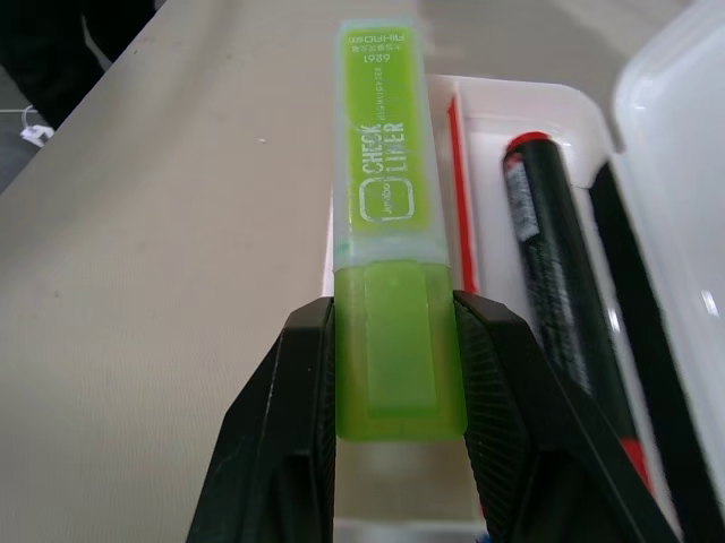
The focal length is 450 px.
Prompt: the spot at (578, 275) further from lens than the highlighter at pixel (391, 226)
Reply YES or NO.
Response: YES

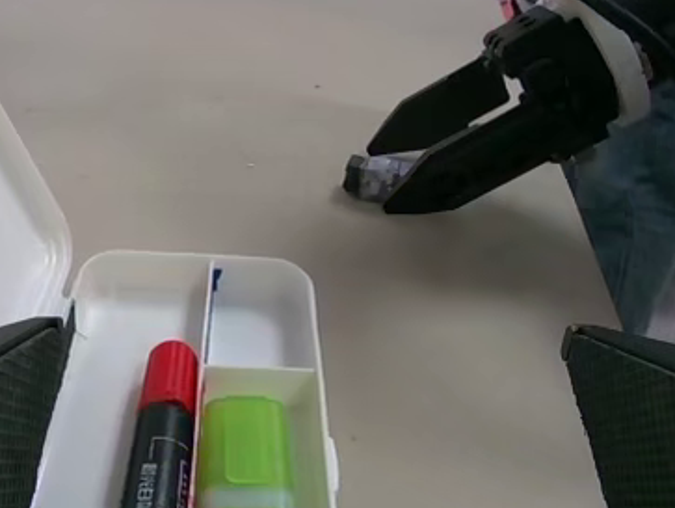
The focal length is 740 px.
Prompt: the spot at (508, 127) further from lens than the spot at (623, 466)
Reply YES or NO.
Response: YES

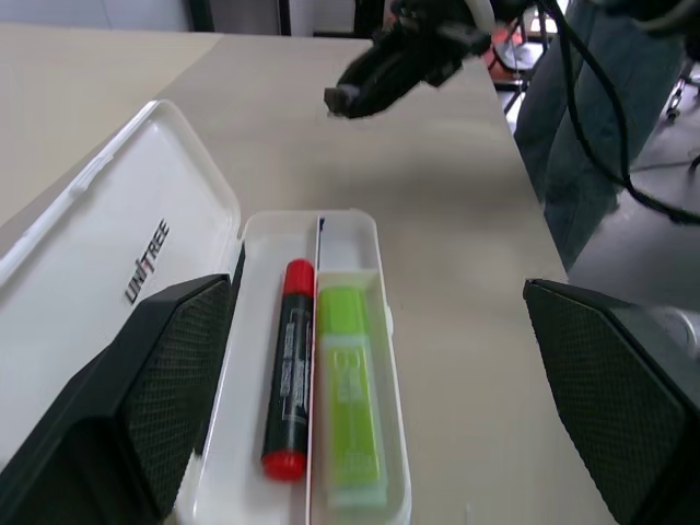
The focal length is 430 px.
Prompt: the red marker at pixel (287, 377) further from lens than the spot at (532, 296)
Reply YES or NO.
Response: YES

